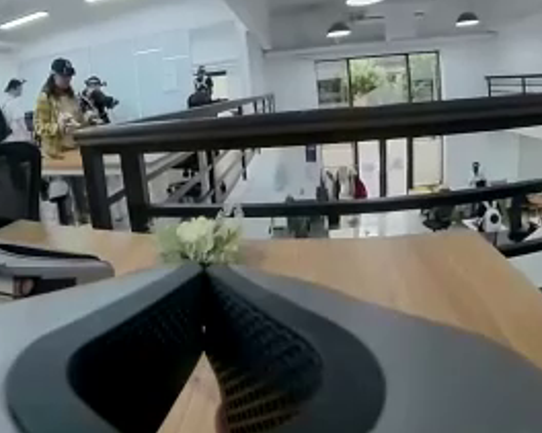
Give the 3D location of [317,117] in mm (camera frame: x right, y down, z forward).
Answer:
(111, -221, 696)

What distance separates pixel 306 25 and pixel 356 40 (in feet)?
3.79

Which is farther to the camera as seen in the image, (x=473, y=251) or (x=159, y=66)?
(x=159, y=66)

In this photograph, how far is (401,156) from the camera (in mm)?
7922

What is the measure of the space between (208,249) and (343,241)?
288mm

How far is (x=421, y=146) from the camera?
310.29 inches

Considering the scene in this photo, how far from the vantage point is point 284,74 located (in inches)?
258.94

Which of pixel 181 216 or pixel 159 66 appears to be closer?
pixel 181 216

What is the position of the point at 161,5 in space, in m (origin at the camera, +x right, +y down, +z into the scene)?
(-1.937, -3.785, 4.494)

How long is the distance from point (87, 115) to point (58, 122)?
352mm

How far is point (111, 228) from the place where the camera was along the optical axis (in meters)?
0.94

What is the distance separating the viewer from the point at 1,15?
3.94m

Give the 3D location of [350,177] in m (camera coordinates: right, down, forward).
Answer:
(1.974, -0.914, 7.807)

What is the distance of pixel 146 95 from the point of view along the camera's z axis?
5047 mm

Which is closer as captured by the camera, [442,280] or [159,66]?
[442,280]

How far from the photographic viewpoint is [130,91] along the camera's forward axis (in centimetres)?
502.6

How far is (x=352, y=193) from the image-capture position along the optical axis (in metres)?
7.80

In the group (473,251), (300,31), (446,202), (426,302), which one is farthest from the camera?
(300,31)

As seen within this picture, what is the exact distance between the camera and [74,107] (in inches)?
83.47

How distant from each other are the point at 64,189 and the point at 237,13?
3441mm

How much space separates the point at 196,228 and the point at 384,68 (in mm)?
7061

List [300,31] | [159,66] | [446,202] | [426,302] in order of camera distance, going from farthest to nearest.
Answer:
[300,31] → [159,66] → [446,202] → [426,302]

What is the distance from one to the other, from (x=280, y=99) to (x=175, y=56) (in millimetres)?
2754
